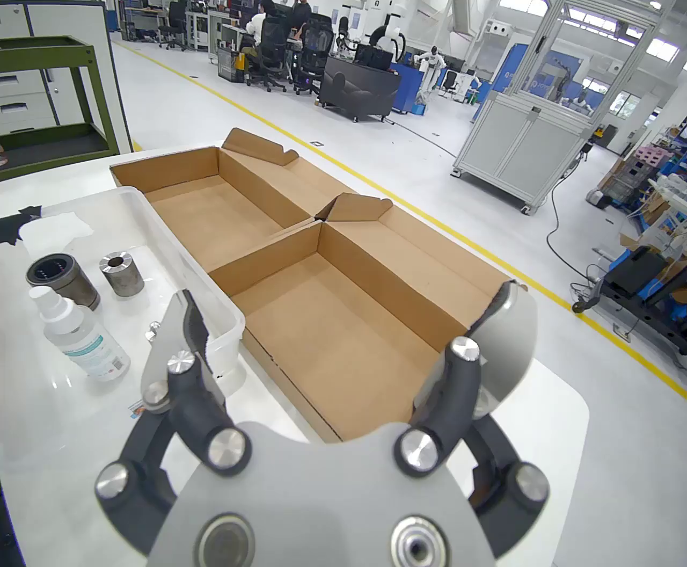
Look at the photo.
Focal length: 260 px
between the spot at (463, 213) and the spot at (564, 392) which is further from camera The spot at (463, 213)
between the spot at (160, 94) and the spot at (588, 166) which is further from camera The spot at (588, 166)
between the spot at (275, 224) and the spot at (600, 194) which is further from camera The spot at (600, 194)
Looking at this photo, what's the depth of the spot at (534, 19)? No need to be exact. 16 ft
